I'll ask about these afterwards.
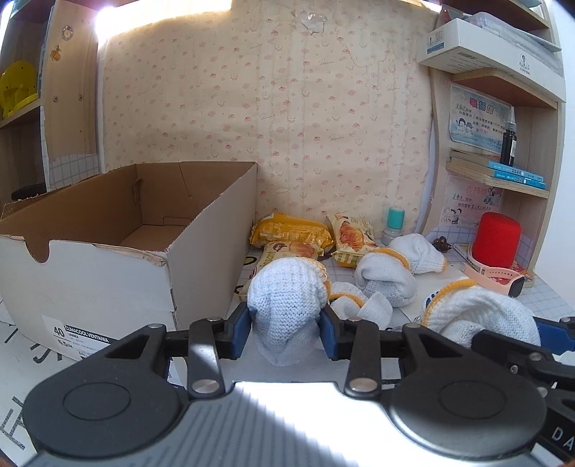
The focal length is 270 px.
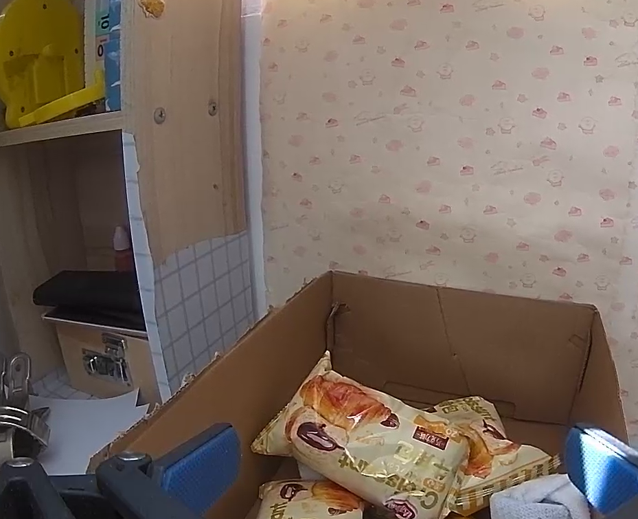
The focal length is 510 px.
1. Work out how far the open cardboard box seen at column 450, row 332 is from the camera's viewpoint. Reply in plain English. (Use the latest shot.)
That's 398 millimetres.
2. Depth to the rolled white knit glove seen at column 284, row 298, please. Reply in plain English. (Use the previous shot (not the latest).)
Around 126 millimetres.
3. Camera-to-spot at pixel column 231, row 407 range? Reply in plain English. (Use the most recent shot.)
The spot at pixel column 231, row 407 sits about 292 millimetres away.
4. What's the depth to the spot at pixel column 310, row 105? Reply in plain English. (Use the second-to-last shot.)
Looks like 360 millimetres.
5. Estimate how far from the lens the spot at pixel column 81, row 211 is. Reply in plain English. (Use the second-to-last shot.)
The camera is 276 millimetres from the spot at pixel column 81, row 211.
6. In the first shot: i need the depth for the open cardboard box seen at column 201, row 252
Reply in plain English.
Looks like 170 millimetres.
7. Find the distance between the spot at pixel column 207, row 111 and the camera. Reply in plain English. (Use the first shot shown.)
The spot at pixel column 207, row 111 sits about 367 millimetres away.
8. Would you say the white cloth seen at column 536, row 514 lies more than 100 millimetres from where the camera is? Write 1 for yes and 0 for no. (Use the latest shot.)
1
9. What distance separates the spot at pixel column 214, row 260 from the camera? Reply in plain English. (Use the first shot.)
Its depth is about 203 millimetres.
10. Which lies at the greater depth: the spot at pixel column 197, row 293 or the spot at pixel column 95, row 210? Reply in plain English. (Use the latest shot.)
I'd go with the spot at pixel column 95, row 210.
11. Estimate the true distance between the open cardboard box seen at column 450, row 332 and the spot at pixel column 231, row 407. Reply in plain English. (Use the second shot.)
Straight line: 193 millimetres.
